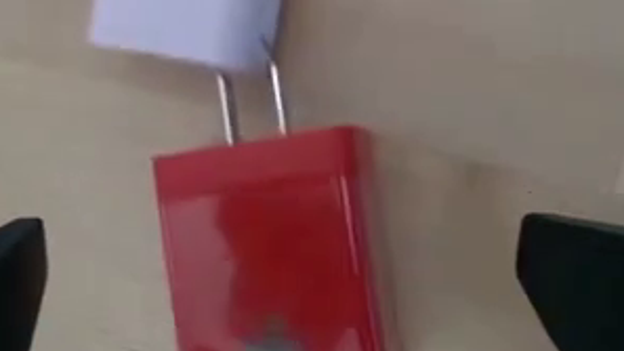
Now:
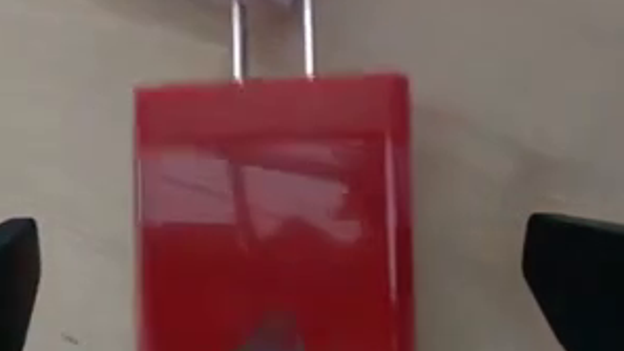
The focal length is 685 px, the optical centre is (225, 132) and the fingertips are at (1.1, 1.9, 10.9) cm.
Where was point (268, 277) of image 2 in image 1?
[267, 288]
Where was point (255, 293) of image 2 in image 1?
[253, 304]
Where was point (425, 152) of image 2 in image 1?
[388, 171]
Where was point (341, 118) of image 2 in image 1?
[308, 164]
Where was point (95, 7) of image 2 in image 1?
[112, 86]
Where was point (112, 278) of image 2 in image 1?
[158, 300]
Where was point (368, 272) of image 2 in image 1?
[341, 277]
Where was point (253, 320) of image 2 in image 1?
[259, 321]
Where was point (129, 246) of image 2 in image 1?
[163, 275]
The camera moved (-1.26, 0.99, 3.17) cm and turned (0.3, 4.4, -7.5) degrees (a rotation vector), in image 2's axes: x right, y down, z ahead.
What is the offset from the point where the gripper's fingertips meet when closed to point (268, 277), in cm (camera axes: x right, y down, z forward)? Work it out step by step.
Match in image 1: (267, 288)
Lens distortion: small
Corrected for the turn = (267, 288) rotated by (-0.3, -4.4, 7.5) degrees = (194, 292)
Parallax in x = 194 - 268 = -74 px
Pixels from centre = 194 - 225 = -31 px
Depth = (focal length * move right - pixels from centre * move ahead) / parallax = (685 * (-1.26) - (-31) * 3.17) / (-74) = (-863.1 - (-98.27)) / (-74) = -764.83 / (-74) = 10.3 cm
Right of the camera = (x - centre x) * depth / focal length = (268 - 225) * 10.3 / 685 = 0.6 cm
Down from the camera = (y - centre y) * depth / focal length = (277 - 132) * 10.3 / 685 = 2.2 cm
From the fingertips = (right, down, depth) - fingertips = (0.6, 2.2, 10.3) - (1.1, 1.9, 10.9) = (-0.5, 0.3, -0.6) cm
Between the fingers? yes
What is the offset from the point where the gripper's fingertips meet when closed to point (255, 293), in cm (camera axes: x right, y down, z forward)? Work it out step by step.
Match in image 1: (253, 304)
Lens distortion: small
Corrected for the turn = (253, 304) rotated by (-0.3, -4.4, 7.5) degrees = (178, 307)
Parallax in x = 178 - 255 = -77 px
Pixels from centre = 178 - 225 = -47 px
Depth = (focal length * move right - pixels from centre * move ahead) / parallax = (685 * (-1.26) - (-47) * 3.17) / (-77) = (-863.1 - (-148.99)) / (-77) = -714.11 / (-77) = 9.3 cm
Right of the camera = (x - centre x) * depth / focal length = (255 - 225) * 9.3 / 685 = 0.4 cm
Down from the camera = (y - centre y) * depth / focal length = (293 - 132) * 9.3 / 685 = 2.2 cm
From the fingertips = (right, down, depth) - fingertips = (0.4, 2.2, 9.3) - (1.1, 1.9, 10.9) = (-0.7, 0.3, -1.6) cm
Between the fingers? yes
